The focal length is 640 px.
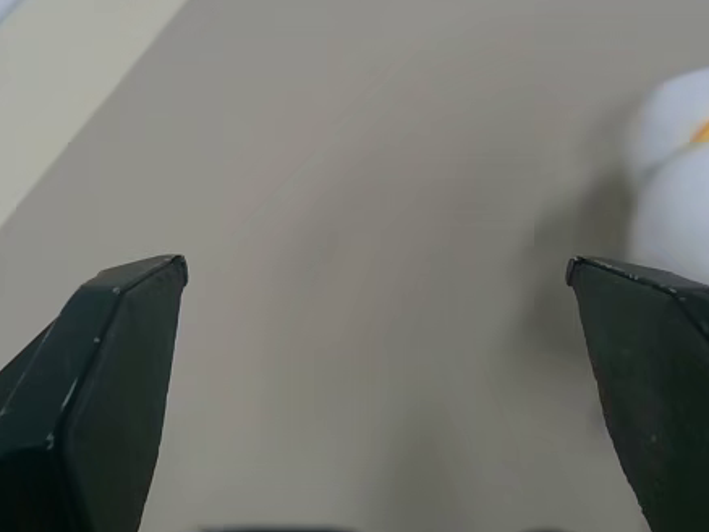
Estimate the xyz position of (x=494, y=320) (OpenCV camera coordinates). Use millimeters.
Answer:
(39, 15, 184)

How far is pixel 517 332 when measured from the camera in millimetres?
178

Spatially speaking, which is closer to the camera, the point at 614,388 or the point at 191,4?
the point at 614,388

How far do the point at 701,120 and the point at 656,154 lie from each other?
0.011 metres

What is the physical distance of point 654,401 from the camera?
0.081 m

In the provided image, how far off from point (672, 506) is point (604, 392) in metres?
0.022

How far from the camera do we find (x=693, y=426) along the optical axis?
73 millimetres

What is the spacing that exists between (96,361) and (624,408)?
0.068 m

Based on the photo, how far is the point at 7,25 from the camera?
1.673 feet

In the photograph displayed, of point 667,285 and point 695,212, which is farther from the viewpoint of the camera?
point 695,212

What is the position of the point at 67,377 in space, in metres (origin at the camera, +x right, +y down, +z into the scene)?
(-0.029, 0.011, 0.064)

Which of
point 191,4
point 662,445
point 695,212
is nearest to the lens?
point 662,445

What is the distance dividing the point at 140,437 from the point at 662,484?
0.204 ft

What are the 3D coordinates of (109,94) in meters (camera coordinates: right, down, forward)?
(-0.143, -0.100, 0.363)

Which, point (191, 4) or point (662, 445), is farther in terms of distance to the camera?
point (191, 4)

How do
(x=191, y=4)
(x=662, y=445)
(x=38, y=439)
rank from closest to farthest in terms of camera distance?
(x=38, y=439) → (x=662, y=445) → (x=191, y=4)

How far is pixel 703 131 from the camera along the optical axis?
133 millimetres

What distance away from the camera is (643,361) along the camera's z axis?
84 millimetres

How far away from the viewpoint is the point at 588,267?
108 mm

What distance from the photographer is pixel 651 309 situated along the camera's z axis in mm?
83

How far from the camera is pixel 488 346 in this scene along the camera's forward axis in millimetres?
180

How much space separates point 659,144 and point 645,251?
2.5cm
